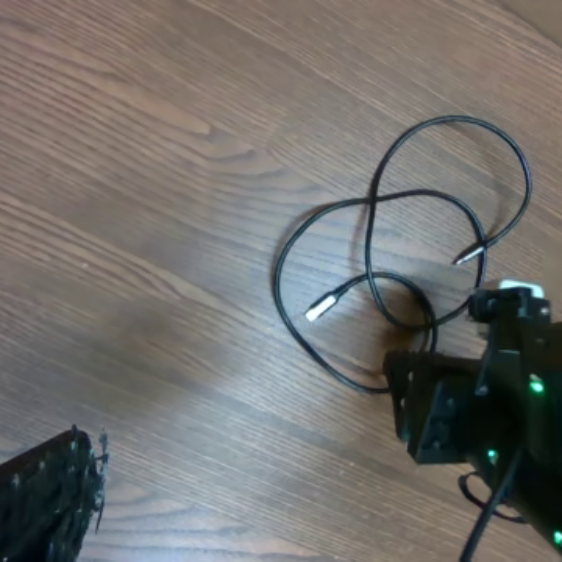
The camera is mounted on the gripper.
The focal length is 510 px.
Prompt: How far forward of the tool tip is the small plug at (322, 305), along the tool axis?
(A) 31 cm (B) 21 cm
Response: (A) 31 cm

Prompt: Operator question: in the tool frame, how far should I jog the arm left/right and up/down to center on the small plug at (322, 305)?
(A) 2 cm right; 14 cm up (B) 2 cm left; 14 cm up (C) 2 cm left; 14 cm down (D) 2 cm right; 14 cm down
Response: (C) 2 cm left; 14 cm down

